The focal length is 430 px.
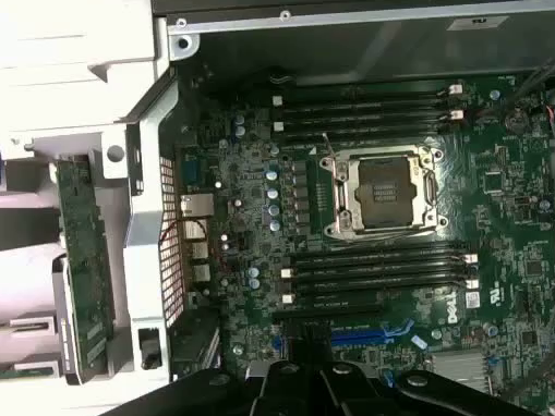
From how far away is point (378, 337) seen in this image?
347 millimetres

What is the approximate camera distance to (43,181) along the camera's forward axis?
0.36 m

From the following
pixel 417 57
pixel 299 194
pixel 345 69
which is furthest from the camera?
pixel 299 194

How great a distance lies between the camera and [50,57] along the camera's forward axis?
367 millimetres

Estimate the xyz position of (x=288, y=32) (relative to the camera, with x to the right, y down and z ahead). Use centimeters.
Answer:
(0.6, -10.2, 24.6)

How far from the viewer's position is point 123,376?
1.203 ft

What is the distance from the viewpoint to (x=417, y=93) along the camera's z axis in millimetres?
350

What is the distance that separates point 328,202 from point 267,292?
9.0cm

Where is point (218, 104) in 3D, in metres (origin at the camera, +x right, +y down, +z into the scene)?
(-0.048, -0.086, 0.352)

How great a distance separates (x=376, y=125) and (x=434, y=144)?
51 mm

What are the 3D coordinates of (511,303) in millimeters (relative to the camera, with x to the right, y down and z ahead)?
(195, 80, 356)

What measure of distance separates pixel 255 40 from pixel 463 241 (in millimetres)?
233

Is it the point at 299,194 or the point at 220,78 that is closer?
the point at 220,78

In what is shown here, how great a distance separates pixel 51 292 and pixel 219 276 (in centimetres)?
14.4

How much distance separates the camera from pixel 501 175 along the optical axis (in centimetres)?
35.5

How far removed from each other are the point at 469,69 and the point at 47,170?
358 millimetres

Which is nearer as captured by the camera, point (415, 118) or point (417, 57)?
point (417, 57)

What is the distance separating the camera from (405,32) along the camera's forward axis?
254mm

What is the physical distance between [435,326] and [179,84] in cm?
27.8

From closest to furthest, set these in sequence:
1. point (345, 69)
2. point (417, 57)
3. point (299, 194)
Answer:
point (417, 57), point (345, 69), point (299, 194)

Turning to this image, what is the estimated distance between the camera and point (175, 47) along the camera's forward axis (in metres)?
0.20

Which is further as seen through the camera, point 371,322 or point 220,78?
point 371,322

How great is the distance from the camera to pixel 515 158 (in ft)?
1.17
